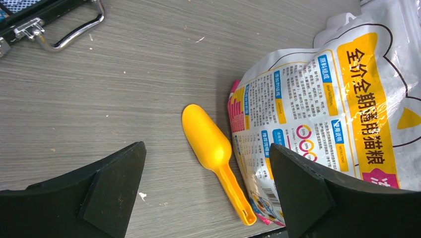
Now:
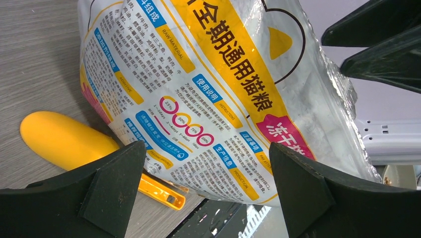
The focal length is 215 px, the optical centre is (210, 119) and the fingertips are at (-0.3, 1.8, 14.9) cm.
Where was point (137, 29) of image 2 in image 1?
[310, 80]
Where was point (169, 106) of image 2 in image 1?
[303, 133]
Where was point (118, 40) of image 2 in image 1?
[293, 81]
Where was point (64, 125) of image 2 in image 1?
[207, 121]
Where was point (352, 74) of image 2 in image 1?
out of view
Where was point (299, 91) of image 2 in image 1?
[414, 158]
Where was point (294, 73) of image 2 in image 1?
[415, 144]
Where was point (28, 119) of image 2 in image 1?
[189, 107]
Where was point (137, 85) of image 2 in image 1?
[288, 111]
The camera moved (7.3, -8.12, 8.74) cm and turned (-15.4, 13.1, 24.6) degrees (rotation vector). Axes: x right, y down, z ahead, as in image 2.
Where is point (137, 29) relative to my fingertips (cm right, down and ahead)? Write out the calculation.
Same point in image 1: (310, 80)
Lens distortion: small
Corrected for the turn = (310, 80) rotated by (15.4, -13.1, -24.6) degrees = (226, -9)
Disparity in x = 226 - 137 = 89 px
Pixels from centre = 226 - 210 = 16 px
Depth = (focal length * move right - pixels from centre * move ahead) / disparity = (215 * 7.3 - 16 * 8.74) / 89 = (1569.5 - 139.84) / 89 = 1429.66 / 89 = 16.1 cm
Right of the camera = (x - centre x) * depth / focal length = (137 - 210) * 16.1 / 215 = -5.5 cm
Down from the camera = (y - centre y) * depth / focal length = (29 - 119) * 16.1 / 215 = -6.7 cm
Offset = (right, down, depth) - fingertips = (-5.5, -6.7, 16.1) - (-0.3, 1.8, 14.9) = (-5.2, -8.5, 1.2) cm
Would closing now pinch that exact spot? no
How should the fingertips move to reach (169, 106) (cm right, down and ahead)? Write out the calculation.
Same point in image 1: (303, 133)
Lens distortion: small
Corrected for the turn = (303, 133) rotated by (15.4, -13.1, -24.6) degrees = (238, 48)
Disparity in x = 238 - 169 = 69 px
Pixels from centre = 238 - 210 = 28 px
Depth = (focal length * move right - pixels from centre * move ahead) / disparity = (215 * 7.3 - 28 * 8.74) / 69 = (1569.5 - 244.72) / 69 = 1324.78 / 69 = 19.2 cm
Right of the camera = (x - centre x) * depth / focal length = (169 - 210) * 19.2 / 215 = -3.7 cm
Down from the camera = (y - centre y) * depth / focal length = (106 - 119) * 19.2 / 215 = -1.2 cm
Offset = (right, down, depth) - fingertips = (-3.7, -1.2, 19.2) - (-0.3, 1.8, 14.9) = (-3.4, -3.0, 4.3) cm
Would closing now pinch that exact spot? no
